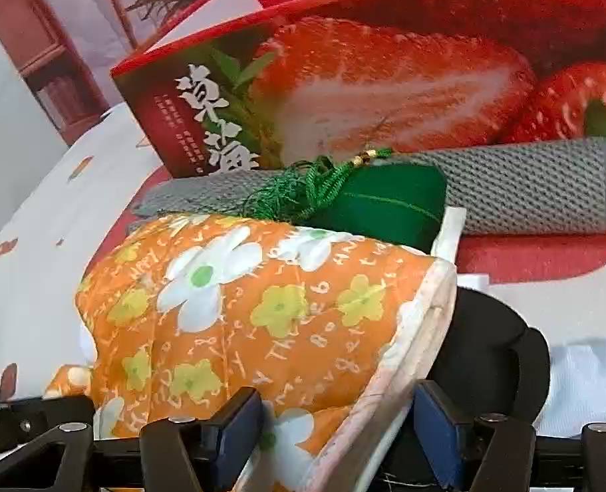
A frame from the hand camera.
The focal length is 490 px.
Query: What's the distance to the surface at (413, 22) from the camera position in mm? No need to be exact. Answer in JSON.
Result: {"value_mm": 220}
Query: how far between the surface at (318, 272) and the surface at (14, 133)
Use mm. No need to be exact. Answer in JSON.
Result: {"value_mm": 1243}
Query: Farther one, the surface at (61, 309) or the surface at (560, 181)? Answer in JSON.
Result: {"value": "surface at (61, 309)"}
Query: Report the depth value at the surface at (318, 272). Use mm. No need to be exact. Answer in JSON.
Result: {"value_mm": 160}
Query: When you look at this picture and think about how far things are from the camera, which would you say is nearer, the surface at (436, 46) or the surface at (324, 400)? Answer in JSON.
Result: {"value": "surface at (324, 400)"}
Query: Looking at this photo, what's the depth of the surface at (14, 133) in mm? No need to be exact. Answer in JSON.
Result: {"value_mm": 1103}
